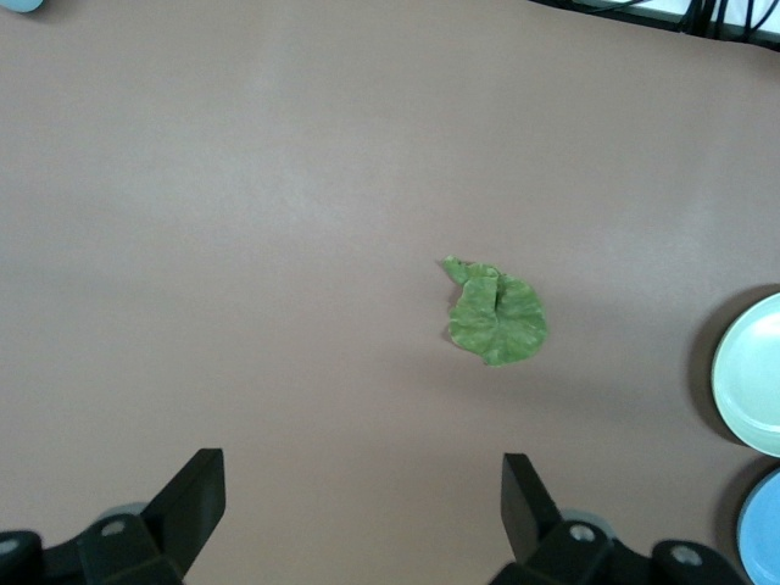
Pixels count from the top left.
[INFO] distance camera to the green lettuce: 0.547 m.
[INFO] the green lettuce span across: 0.106 m.
